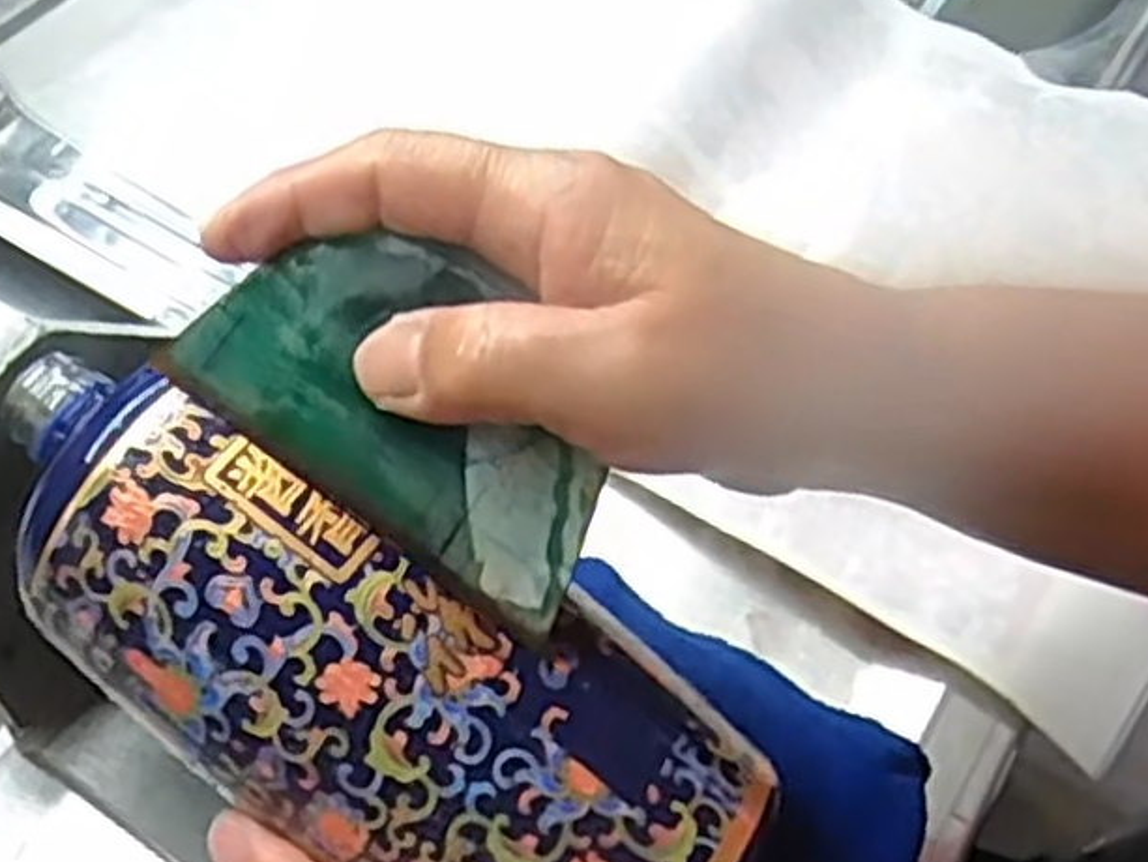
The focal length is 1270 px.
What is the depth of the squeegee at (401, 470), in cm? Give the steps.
Edges: (179, 332), (559, 615)
True size ≈ 9.6 cm
Size in pixels = √((559 − 179)² + (615 − 332)²) = 474 px
Depth = focal length × true size / size in pixels = 1270 × 9.6 / 474 = 25.7 cm
